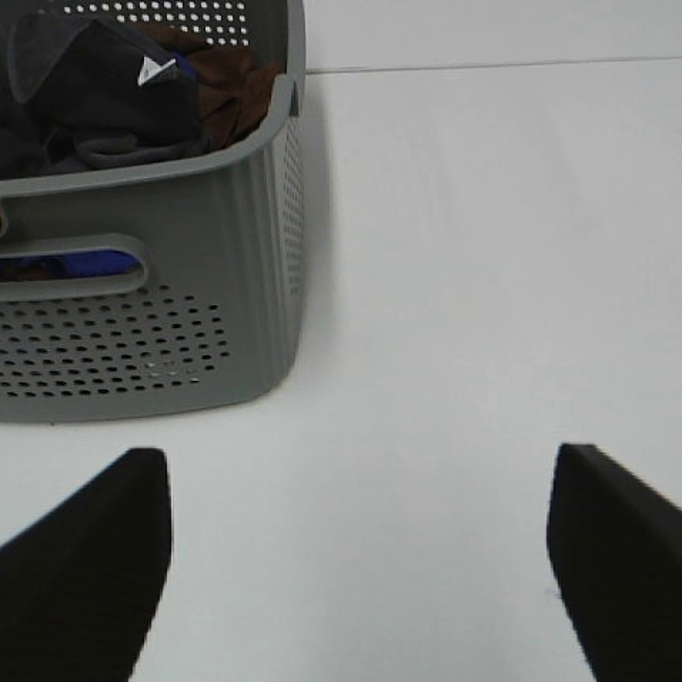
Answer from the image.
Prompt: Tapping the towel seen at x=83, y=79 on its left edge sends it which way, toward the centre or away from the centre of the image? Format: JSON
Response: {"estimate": "toward the centre"}

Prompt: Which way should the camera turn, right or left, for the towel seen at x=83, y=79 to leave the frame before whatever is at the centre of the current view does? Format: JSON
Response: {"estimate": "right"}

